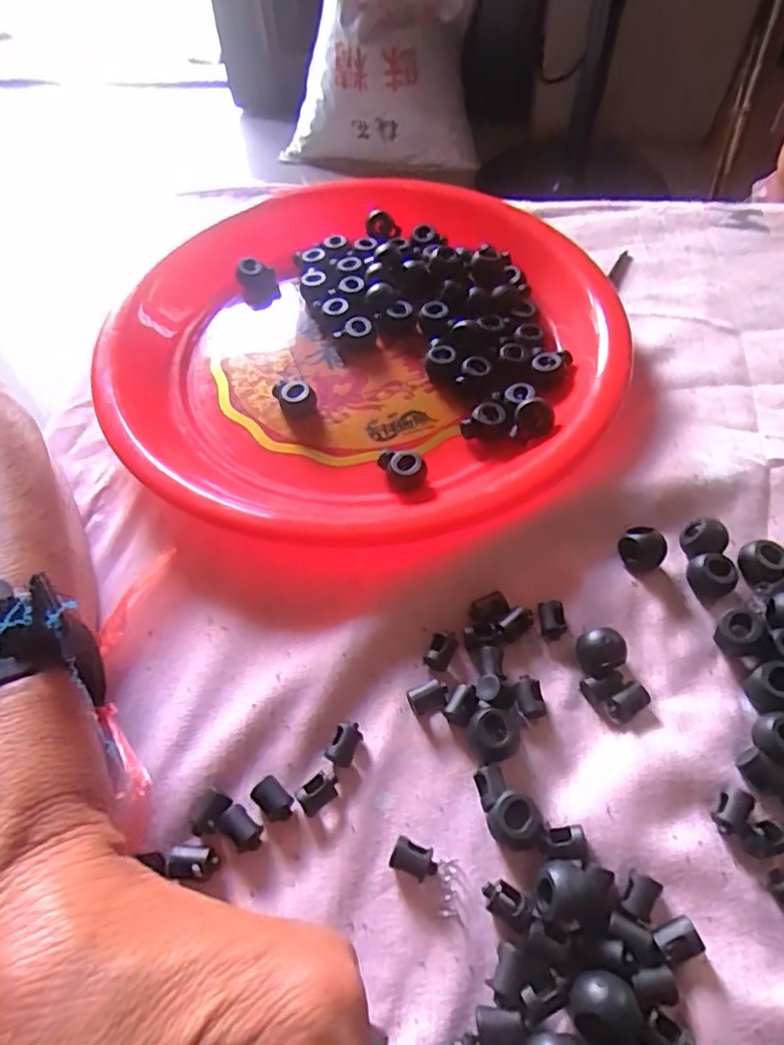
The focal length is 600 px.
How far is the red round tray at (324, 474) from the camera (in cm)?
30.6
